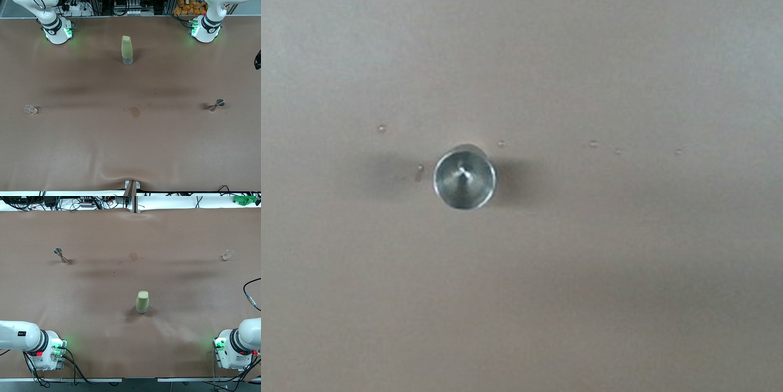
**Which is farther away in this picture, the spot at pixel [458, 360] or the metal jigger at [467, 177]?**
The spot at pixel [458, 360] is deeper.

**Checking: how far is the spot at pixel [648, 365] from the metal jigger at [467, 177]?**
291 mm or so.

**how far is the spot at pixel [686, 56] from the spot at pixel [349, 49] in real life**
Close to 317 mm.

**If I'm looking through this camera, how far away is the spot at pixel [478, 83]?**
619 mm from the camera.

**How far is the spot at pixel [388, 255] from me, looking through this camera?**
I'd estimate 637 mm.

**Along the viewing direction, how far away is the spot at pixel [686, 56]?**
That's 629 mm.

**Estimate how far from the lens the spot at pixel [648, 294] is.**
Maybe 663 mm.

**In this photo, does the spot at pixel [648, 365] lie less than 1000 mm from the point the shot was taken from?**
Yes.

